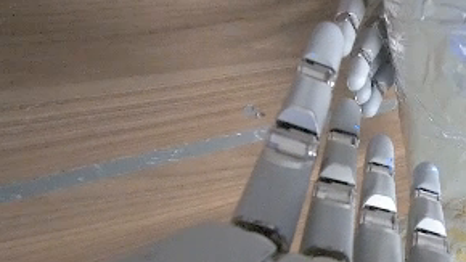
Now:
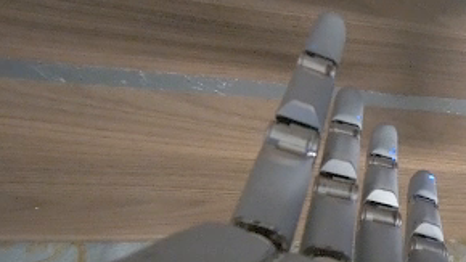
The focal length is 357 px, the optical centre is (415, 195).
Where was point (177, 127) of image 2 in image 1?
[138, 203]
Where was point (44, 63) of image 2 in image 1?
out of view
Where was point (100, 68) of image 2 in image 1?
[56, 174]
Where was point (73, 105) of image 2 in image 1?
[32, 216]
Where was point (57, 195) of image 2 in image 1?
out of view
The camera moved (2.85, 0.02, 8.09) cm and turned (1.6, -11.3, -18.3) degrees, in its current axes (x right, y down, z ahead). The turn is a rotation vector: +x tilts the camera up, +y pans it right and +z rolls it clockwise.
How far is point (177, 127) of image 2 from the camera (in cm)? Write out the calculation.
In image 1: (138, 203)
Lens distortion: small, but non-square pixels can throw off triangulation
Estimated depth ≈ 35.4 cm
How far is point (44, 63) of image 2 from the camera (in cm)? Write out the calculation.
In image 1: out of view, so can't triangulate
Estimated depth ≈ 28.8 cm
